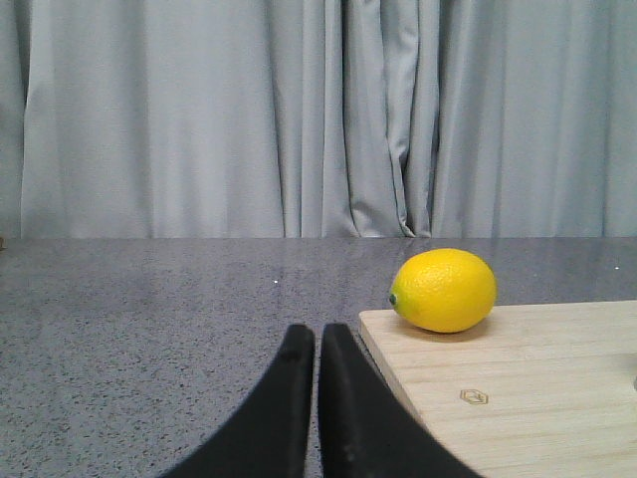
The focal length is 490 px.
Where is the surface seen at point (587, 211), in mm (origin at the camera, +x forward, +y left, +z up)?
(807, -438, 11)

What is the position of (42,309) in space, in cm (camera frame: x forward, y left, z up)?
(47.1, 26.3, -8.6)

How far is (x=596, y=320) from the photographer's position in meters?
0.429

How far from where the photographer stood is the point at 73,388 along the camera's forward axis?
1.119 ft

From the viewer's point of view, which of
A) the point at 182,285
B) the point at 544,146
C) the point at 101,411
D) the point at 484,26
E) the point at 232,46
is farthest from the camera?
the point at 544,146

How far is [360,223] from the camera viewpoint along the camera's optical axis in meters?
0.774

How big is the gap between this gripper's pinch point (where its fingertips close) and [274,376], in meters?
0.029

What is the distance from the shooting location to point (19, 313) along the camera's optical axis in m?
0.460

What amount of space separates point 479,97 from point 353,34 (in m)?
0.221

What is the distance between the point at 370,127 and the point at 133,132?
13.45 inches

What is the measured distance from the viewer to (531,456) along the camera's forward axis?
0.255 meters

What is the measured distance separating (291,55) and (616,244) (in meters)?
0.575

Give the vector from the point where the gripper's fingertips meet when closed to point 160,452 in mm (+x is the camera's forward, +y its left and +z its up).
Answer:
(164, 89, -99)

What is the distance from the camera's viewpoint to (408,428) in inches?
2.92

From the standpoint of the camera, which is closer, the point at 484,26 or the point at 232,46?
the point at 232,46

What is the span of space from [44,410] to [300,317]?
0.714ft

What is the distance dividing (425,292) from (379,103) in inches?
16.11

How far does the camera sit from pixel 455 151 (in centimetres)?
75.2

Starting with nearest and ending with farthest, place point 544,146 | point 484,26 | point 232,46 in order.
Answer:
1. point 232,46
2. point 484,26
3. point 544,146

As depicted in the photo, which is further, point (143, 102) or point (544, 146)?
point (544, 146)

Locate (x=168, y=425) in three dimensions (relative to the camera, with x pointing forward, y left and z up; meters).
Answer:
(0.303, 0.092, -0.127)

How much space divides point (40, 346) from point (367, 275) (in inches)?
13.46

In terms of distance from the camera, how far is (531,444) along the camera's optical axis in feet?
0.867

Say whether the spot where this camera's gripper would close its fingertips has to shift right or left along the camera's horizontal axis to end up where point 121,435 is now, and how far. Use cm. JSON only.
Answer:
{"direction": "left", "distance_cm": 11.7}

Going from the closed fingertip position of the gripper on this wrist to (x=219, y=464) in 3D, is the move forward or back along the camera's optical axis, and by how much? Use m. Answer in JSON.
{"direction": "back", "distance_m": 0.053}

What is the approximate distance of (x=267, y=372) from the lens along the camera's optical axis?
90mm

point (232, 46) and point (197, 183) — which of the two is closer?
point (232, 46)
